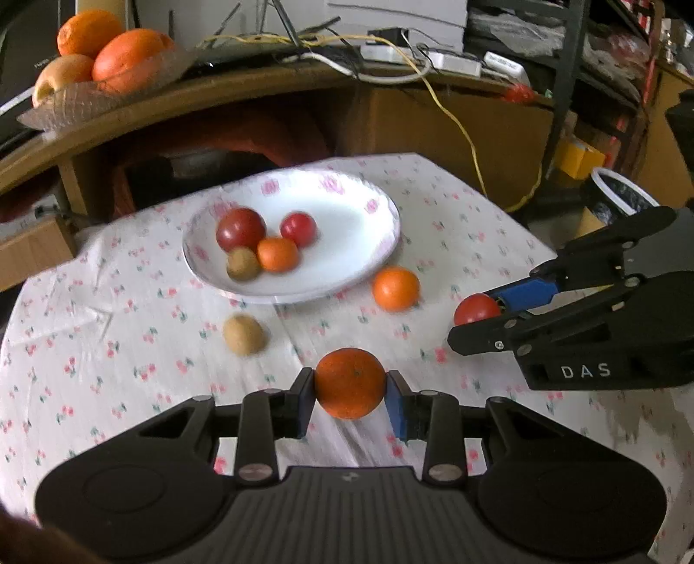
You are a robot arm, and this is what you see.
Is the orange at pixel (349, 382) farther from the camera than the wooden shelf at pixel (260, 87), or is it the other way around? Answer in a sentence.
The wooden shelf is further away.
Find the real distance, not the image one, between the red tomato at pixel (476, 308) and the orange at pixel (349, 382). Tell me briefly.
About 3.5 in, straight-line.
What's the camera depth reading for the point at (124, 211)? Answer in a sentence.
I'd estimate 13.0 in.
